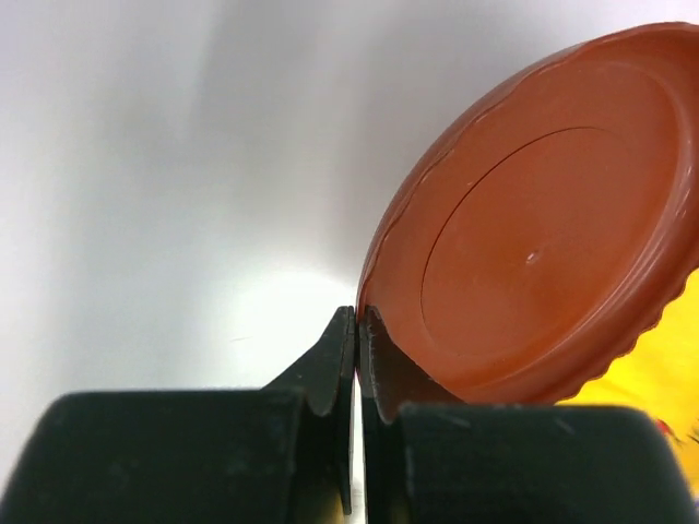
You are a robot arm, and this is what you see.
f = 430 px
Which is nearer to the camera, would you say: the point at (43, 163) or the point at (488, 188)? -> the point at (488, 188)
Which has more distance from the camera: the point at (522, 200) or the point at (26, 418)? -> the point at (26, 418)
Who's closer to the camera, the point at (478, 35) or the point at (113, 82)? -> the point at (113, 82)
Work out how far the point at (37, 37) is from the camera's viewpoint. -> 0.157 metres
Q: distance between the point at (113, 82) and the point at (43, 163)? -> 0.044 metres
If you measured straight from the point at (488, 188) to the point at (522, 200) with a ruler, what would you get? -> 0.018 metres
